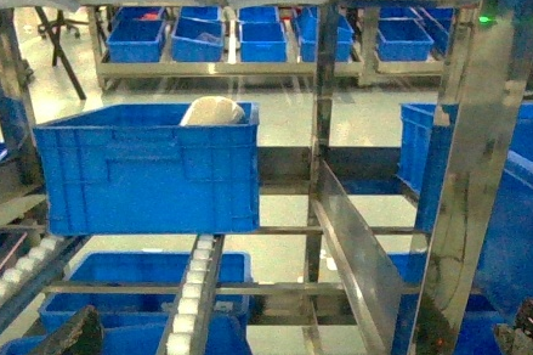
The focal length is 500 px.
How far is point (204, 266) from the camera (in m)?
0.655
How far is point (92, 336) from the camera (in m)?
0.094
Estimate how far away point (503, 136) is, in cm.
30.6
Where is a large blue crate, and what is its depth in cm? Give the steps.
Location: (126, 172)
Endpoints: (44, 169), (257, 167)
Apparent size = sqrt((257 - 44)**2 + (169 - 167)**2) = 213 px
Real size ~ 30.3 cm
Depth = focal length * real size / apparent size = 500 * 30.3 / 213 = 71.1 cm
